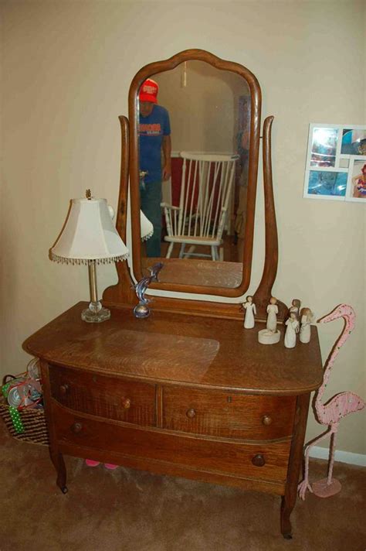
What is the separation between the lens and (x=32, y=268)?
2186 millimetres

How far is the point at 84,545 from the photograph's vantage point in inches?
64.3

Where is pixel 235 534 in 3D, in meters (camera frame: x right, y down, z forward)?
(0.22, 1.08, 1.68)

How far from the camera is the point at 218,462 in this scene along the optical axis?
1.54 metres

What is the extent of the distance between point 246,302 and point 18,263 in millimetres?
1274

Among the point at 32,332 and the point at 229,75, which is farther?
the point at 32,332

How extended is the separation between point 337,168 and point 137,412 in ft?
4.20

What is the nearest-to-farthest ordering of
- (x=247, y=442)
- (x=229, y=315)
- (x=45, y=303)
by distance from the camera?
(x=247, y=442) < (x=229, y=315) < (x=45, y=303)

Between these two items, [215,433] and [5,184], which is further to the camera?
[5,184]

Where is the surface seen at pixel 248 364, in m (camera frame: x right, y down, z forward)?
(0.24, 0.33, 1.48)

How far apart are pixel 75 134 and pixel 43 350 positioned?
3.33ft

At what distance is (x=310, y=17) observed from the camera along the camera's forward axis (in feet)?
5.13

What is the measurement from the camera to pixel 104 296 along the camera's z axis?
197 centimetres

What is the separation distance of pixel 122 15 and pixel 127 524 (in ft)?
7.12

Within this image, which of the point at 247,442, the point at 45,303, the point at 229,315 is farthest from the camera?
the point at 45,303

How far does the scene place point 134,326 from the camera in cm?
177

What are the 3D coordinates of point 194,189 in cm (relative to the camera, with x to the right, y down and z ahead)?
(5, -37, 176)

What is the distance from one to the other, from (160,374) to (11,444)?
1.26 m

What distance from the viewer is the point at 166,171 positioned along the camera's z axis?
177 centimetres

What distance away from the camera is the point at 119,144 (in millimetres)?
1854

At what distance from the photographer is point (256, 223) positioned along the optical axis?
70.9 inches

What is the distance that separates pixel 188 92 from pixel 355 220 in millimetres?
890
